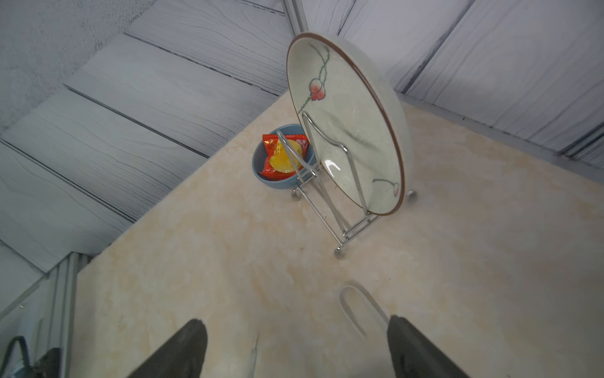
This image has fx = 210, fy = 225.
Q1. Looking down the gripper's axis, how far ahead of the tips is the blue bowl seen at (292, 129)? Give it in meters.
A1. 0.321 meters

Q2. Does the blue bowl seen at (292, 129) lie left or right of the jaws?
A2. left

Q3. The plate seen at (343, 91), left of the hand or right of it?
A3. right

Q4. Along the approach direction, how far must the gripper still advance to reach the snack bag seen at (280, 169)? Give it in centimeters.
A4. 26.3 centimeters

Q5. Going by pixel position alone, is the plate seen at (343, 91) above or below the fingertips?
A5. above

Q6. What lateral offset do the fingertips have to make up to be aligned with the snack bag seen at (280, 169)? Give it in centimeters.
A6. left by 3.1 centimeters

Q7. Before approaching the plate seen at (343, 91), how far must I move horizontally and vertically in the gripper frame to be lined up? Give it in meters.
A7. right by 0.037 meters, then up by 0.086 meters

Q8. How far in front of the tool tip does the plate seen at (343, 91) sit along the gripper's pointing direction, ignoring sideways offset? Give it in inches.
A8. 5.4 inches

